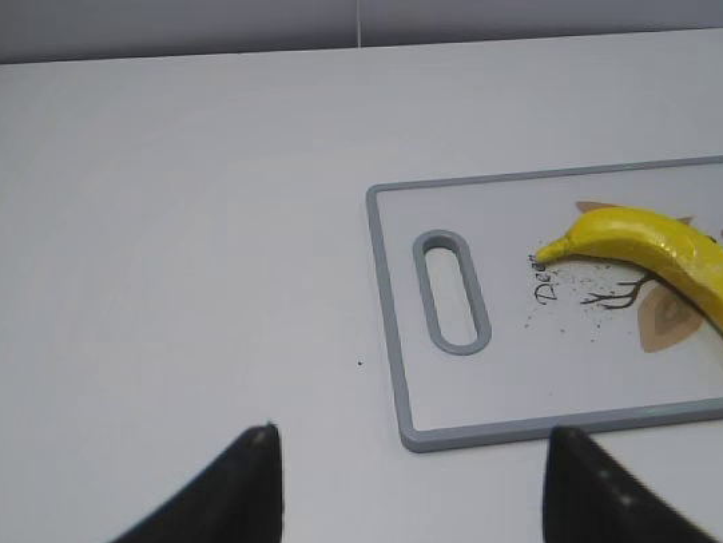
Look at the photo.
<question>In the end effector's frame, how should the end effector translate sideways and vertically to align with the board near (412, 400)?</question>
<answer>0.3 cm to the right, 11.8 cm down.</answer>
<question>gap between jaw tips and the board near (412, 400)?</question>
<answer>~26.8 cm.</answer>
